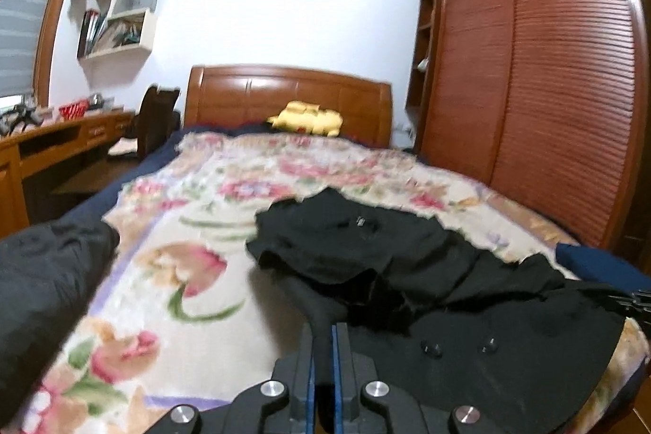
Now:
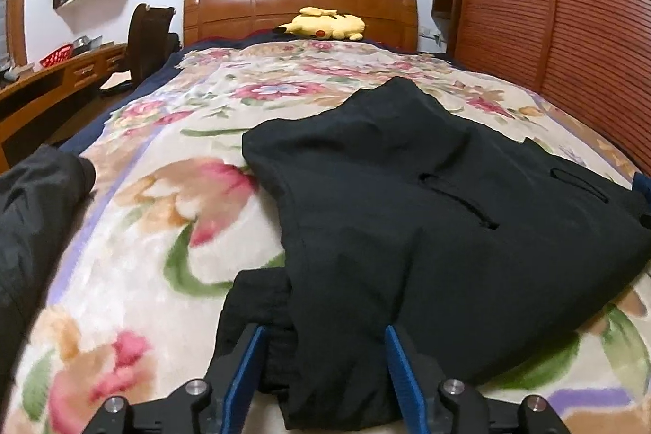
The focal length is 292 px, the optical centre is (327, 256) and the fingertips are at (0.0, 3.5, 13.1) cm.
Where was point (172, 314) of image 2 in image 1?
[171, 327]
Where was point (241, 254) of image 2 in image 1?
[211, 304]
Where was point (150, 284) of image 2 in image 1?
[159, 312]
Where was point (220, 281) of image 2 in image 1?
[198, 316]
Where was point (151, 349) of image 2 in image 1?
[159, 340]
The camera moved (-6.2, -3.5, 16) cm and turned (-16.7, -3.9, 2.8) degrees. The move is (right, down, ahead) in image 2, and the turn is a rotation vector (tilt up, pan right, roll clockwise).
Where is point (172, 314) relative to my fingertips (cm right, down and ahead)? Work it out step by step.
In image 1: (171, 327)
Lens distortion: too large to triangulate
Depth: about 15.8 cm
Right of the camera: about -9.5 cm
Down from the camera: about 3.6 cm
Offset = (right, down, depth) - fingertips = (-9.5, 3.6, 15.8) - (0.0, 3.5, 13.1) = (-9.5, 0.1, 2.7) cm
Between the fingers? no
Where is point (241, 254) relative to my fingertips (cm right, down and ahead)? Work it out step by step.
In image 1: (211, 304)
Lens distortion: too large to triangulate
Depth: about 20.3 cm
Right of the camera: about -6.2 cm
Down from the camera: about -0.1 cm
Offset = (right, down, depth) - fingertips = (-6.2, -0.1, 20.3) - (0.0, 3.5, 13.1) = (-6.2, -3.6, 7.2) cm
Between the fingers? no
